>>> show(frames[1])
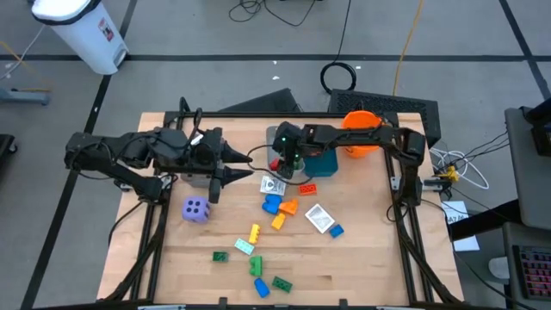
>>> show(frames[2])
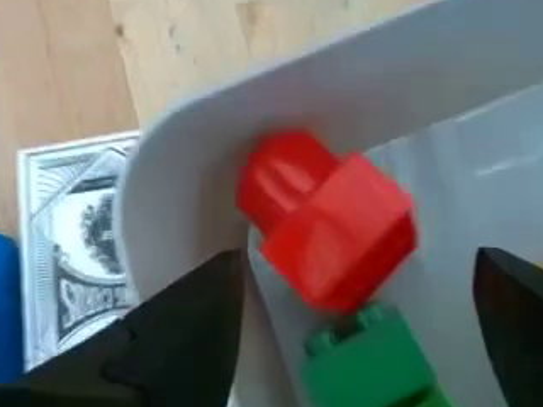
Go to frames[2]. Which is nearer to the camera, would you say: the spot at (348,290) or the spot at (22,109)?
spot at (348,290)
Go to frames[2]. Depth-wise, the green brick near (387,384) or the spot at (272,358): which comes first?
green brick near (387,384)
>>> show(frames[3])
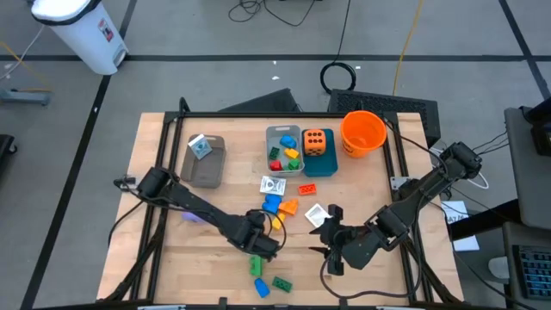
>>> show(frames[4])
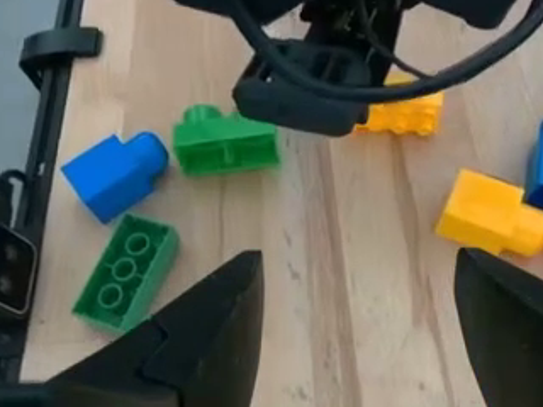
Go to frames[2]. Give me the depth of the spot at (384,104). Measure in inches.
5.7
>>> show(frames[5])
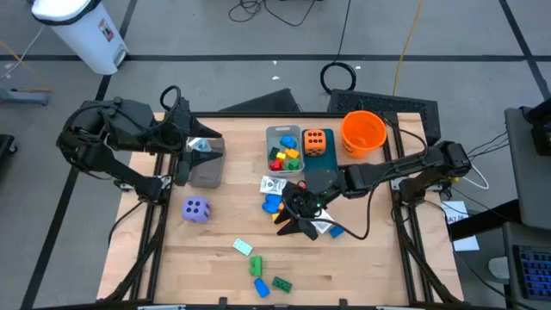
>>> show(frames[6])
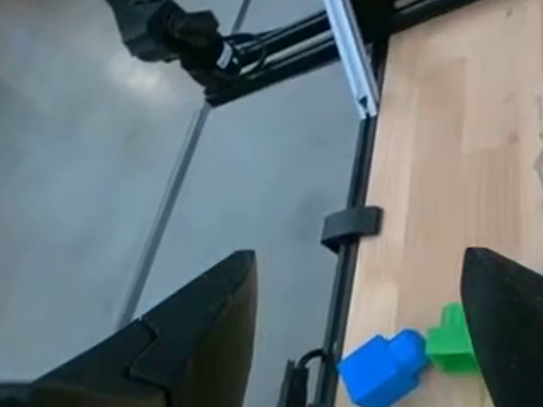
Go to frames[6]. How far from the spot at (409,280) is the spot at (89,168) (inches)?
118.1
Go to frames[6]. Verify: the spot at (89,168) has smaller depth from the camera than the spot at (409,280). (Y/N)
N
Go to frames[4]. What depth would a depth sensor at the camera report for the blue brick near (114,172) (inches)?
13.0
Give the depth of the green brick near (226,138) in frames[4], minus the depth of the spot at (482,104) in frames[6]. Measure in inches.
-4.6
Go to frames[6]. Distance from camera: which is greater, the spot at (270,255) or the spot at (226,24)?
spot at (226,24)
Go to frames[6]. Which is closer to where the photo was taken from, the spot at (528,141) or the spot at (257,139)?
spot at (528,141)
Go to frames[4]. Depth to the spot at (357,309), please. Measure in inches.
12.1
